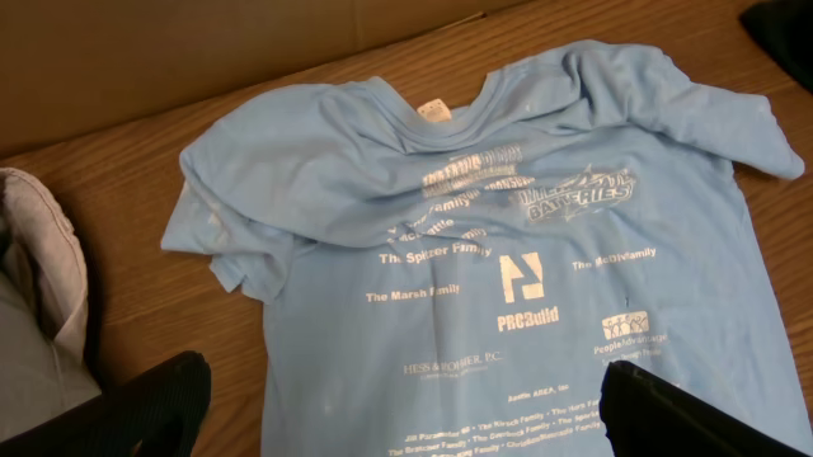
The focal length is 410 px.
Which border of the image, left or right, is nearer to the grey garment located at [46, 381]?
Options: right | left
left
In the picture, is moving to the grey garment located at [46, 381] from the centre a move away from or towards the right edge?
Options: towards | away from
away from
